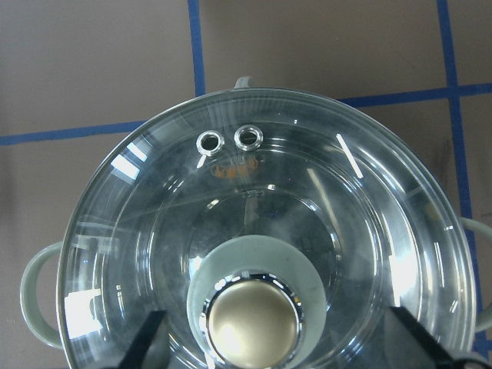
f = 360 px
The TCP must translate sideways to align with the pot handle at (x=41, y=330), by 145 millimetres to the left.
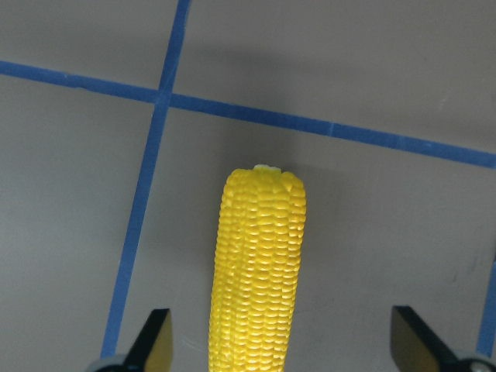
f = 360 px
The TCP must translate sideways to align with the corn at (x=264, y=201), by 5 millimetres to the left.
